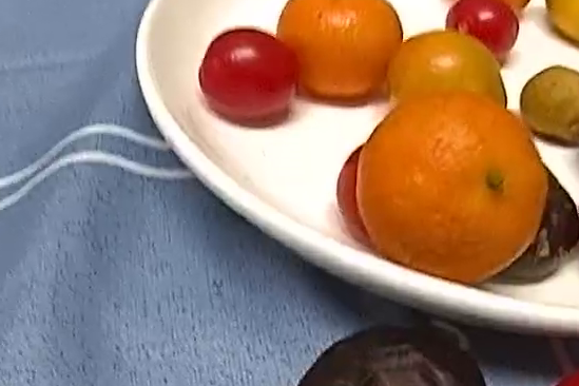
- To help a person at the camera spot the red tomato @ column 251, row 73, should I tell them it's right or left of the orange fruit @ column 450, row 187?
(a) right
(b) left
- b
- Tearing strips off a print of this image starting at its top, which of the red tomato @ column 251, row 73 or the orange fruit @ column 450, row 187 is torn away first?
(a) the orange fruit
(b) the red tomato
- b
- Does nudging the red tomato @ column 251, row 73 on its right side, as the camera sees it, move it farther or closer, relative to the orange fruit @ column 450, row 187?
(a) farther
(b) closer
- a
